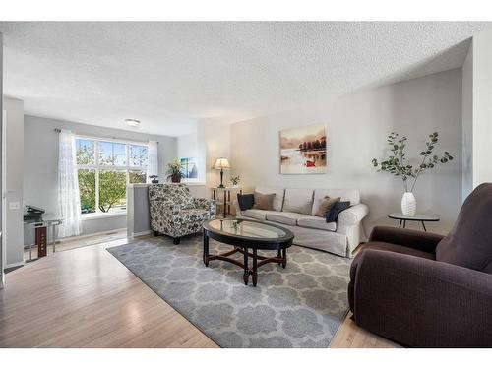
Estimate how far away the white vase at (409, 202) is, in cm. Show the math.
Opposite edges: (408, 191), (408, 217)
Real size ≈ 30.8 cm
Size in pixels = 217 - 191 = 26 px
Focal length ≈ 210 px
Distance = focal length × real size / size in pixels = 210 × 30.8 / 26 = 248.8 cm
